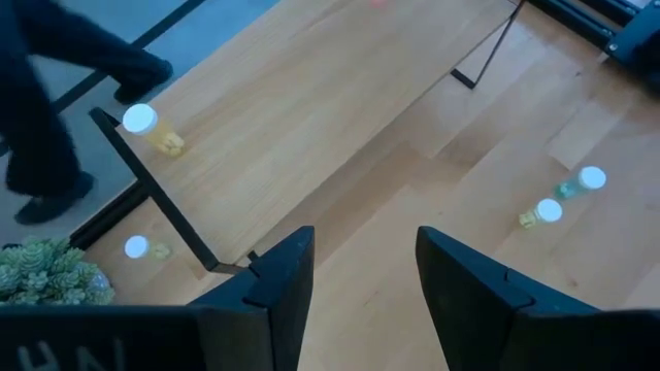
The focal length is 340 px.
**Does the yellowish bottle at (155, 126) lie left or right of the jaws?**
Left

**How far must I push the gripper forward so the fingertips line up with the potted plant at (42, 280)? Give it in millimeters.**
183 mm

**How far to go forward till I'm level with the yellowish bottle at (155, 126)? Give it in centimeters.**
18.5 cm

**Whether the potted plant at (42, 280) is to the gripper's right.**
No

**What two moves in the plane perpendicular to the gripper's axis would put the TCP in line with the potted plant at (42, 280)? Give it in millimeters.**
303 mm left and 145 mm down

